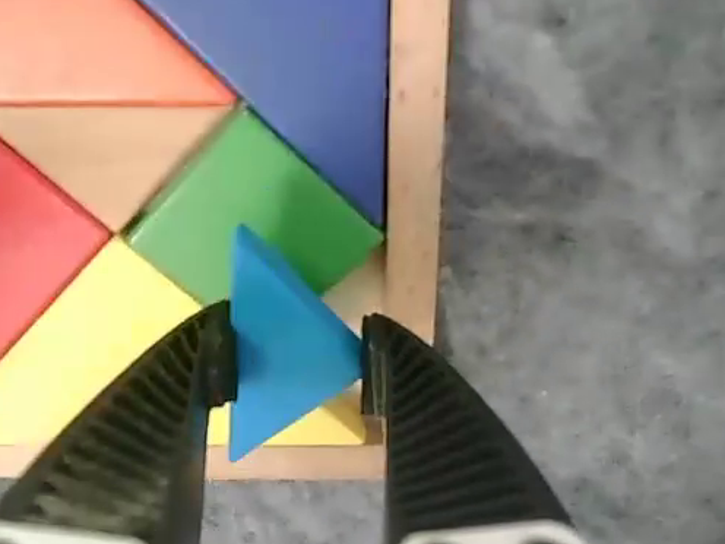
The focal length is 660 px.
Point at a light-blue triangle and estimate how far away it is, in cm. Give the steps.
Location: (275, 313)
Edge pixels: (236, 343), (358, 344)
Apparent span = √((358 - 236)² + (344 - 343)²) = 122 px
Real span ≈ 2.2 cm
Depth = focal length · real span / apparent span = 660 · 2.2 / 122 = 11.9 cm
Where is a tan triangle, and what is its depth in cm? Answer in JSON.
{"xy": [92, 161], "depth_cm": 13.0}
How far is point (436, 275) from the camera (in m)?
0.135
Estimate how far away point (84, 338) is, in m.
0.145
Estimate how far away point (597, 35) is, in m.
0.123
